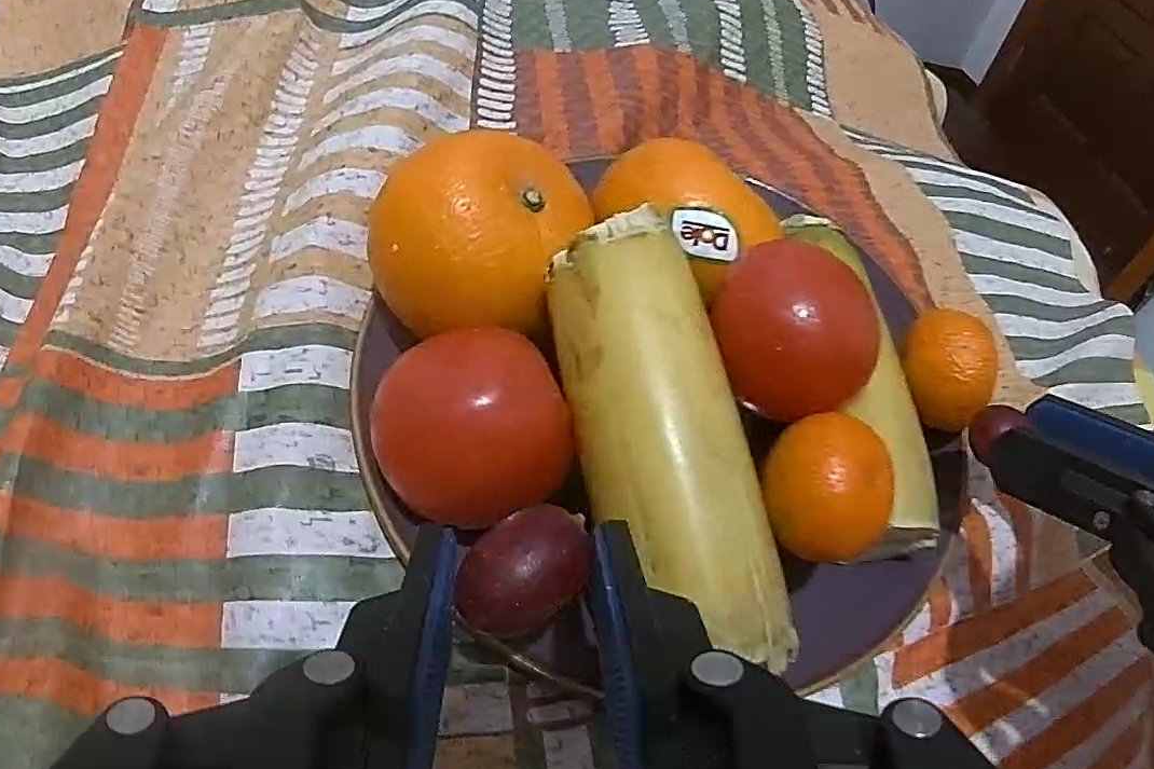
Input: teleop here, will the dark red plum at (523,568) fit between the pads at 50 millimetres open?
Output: yep
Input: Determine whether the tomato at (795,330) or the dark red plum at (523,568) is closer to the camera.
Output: the dark red plum
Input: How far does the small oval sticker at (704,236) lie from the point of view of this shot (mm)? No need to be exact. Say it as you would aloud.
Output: one hundred seventy-one millimetres
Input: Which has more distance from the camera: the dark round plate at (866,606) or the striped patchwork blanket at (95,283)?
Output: the striped patchwork blanket
